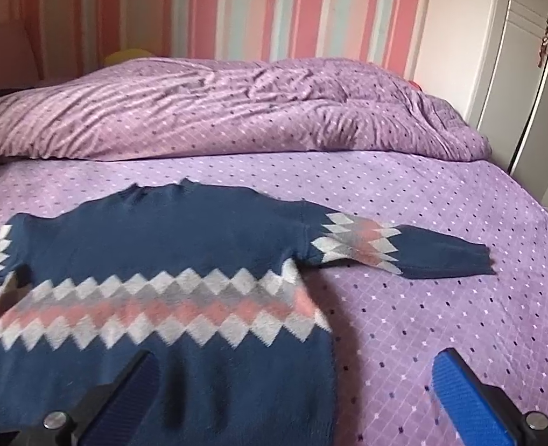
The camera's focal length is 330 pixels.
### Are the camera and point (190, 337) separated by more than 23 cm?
yes

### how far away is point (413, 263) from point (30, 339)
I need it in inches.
The distance is about 25.5 in.

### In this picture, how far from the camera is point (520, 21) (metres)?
Roughly 0.937 m from the viewpoint.

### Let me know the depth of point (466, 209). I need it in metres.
Close to 0.737 m.

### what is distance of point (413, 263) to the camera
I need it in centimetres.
Close to 56.4 cm.

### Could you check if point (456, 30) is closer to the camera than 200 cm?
yes

